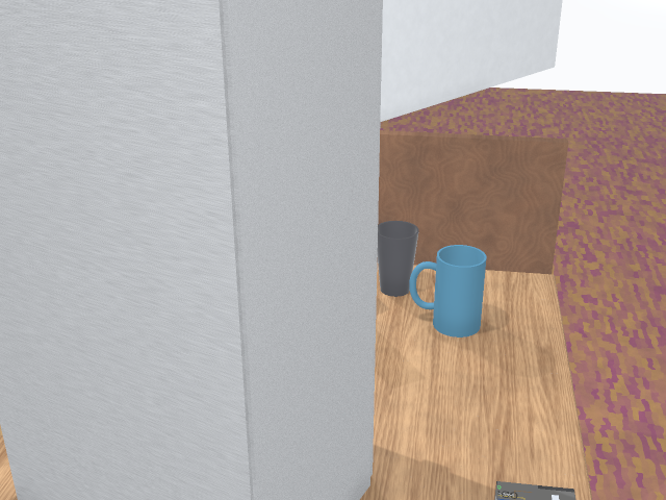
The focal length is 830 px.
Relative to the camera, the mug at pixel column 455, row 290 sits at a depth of 1.14 m.
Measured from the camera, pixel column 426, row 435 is 0.98 m away.
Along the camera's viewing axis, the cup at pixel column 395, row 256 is 1.24 m out.
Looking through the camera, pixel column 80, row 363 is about 0.73 m away.
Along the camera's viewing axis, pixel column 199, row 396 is 0.66 m out.
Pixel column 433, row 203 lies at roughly 1.43 m from the camera.
